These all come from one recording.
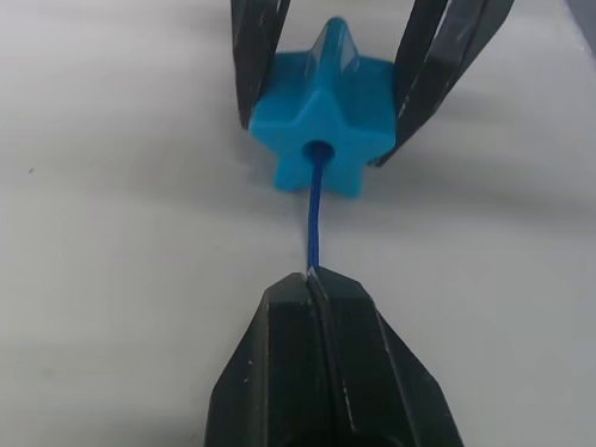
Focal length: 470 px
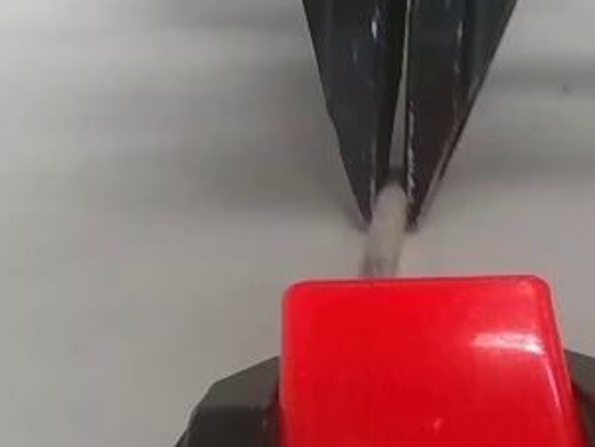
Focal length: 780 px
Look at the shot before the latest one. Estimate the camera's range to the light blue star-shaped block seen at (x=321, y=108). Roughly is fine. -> 10 cm
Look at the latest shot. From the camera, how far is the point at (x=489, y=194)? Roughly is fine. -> 13 cm
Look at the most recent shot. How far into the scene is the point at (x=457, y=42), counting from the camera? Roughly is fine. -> 11 cm
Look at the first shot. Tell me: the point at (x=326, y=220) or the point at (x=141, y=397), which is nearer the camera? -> the point at (x=141, y=397)
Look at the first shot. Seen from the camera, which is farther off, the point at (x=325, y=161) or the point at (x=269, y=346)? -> the point at (x=325, y=161)
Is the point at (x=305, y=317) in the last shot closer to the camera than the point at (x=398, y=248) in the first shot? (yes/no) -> yes
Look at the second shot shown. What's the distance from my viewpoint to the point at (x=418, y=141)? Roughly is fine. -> 12 cm
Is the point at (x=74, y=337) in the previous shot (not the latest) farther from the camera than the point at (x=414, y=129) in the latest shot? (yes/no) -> no
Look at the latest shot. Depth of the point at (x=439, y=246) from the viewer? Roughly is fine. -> 12 cm
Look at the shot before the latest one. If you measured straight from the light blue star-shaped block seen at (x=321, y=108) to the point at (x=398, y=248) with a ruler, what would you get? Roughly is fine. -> 4 cm
